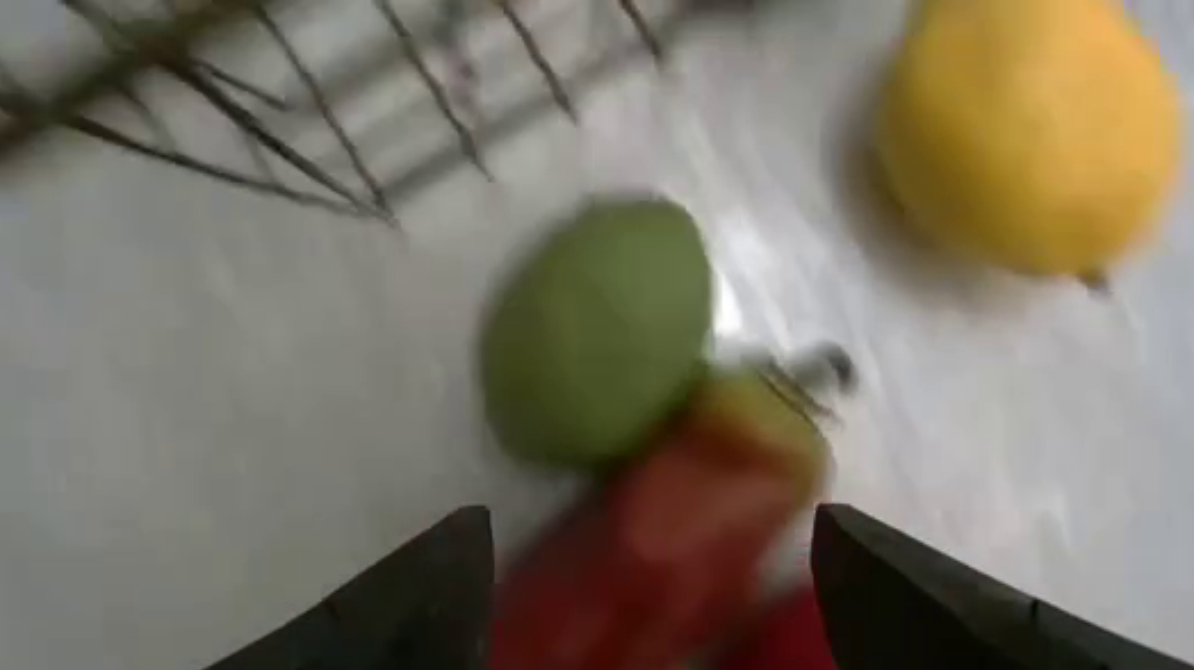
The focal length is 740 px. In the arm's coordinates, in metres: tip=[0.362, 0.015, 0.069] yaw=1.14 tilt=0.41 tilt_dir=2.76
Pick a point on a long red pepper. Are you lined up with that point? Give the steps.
Long red pepper: at (632, 579)
Spot straight below the gripper: (645, 518)
Error right in the image ≈ -0.003 m
Error up in the image ≈ -0.012 m
Image right, in the arm's axes = (cos(yaw), sin(yaw)) = (cos(1.14), sin(1.14)) = (0.418, 0.909)
Image up, in the arm's axes = (-sin(yaw), cos(yaw)) = (-0.909, 0.418)
Move = error right × image right + error up × image up = -0.003 × (0.418, 0.909) + (-0.012) × (-0.909, 0.418) = (0.010, -0.008) m
Goal = tip + move = (0.362, 0.015) + (0.010, -0.008) = (0.372, 0.007) m
Distance to move = √(0.010² + (-0.008)²) = 0.013 m
Lined up (within 0.02 m)? 0.013 < 0.02, so yes
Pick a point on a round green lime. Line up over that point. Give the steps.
Round green lime: at (595, 336)
Spot straight below the gripper: (645, 518)
Error right in the image ≈ -0.010 m
Error up in the image ≈ 0.035 m
Image right, in the arm's axes = (cos(yaw), sin(yaw)) = (cos(1.14), sin(1.14)) = (0.418, 0.909)
Image up, in the arm's axes = (-sin(yaw), cos(yaw)) = (-0.909, 0.418)
Move = error right × image right + error up × image up = -0.010 × (0.418, 0.909) + 0.035 × (-0.909, 0.418) = (-0.036, 0.006) m
Goal = tip + move = (0.362, 0.015) + (-0.036, 0.006) = (0.326, 0.021) m
Distance to move = √((-0.036)² + 0.006²) = 0.036 m
Lined up already (within 0.02 m)? 0.036 ≥ 0.02, so no
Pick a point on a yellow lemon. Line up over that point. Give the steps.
Yellow lemon: at (1028, 126)
Spot straight below the gripper: (645, 518)
Error right in the image ≈ 0.072 m
Error up in the image ≈ 0.076 m
Image right, in the arm's axes = (cos(yaw), sin(yaw)) = (cos(1.14), sin(1.14)) = (0.418, 0.909)
Image up, in the arm's axes = (-sin(yaw), cos(yaw)) = (-0.909, 0.418)
Move = error right × image right + error up × image up = 0.072 × (0.418, 0.909) + 0.076 × (-0.909, 0.418) = (-0.039, 0.097) m
Goal = tip + move = (0.362, 0.015) + (-0.039, 0.097) = (0.323, 0.112) m
Distance to move = √((-0.039)² + 0.097²) = 0.105 m
Lined up already (within 0.02 m)? 0.105 ≥ 0.02, so no
